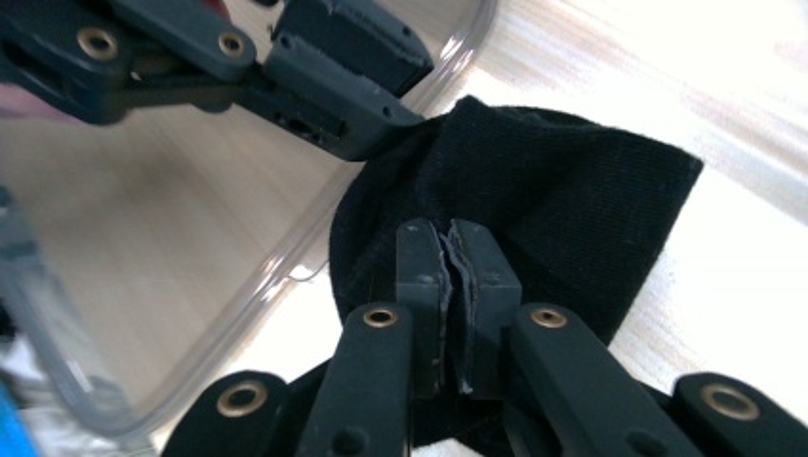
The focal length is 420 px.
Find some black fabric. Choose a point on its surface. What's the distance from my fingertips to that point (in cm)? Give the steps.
Where the fingertips would meet: pixel (436, 251), depth ≈ 11.2 cm
Black fabric: pixel (574, 185), depth ≈ 8.8 cm
Forward = object depth − fingertip depth = 8.8 − 11.2 = -2.4 cm
Right of the fingertips ≈ 2.7 cm
Down from the fingertips ≈ -1.5 cm
Straight-line distance = √(forward² + right² + down²) = √((-2.4)² + 2.7² + (-1.5)²) = 3.9 cm
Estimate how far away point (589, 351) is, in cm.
6.1
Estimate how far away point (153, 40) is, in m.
0.08
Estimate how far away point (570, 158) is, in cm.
8.6
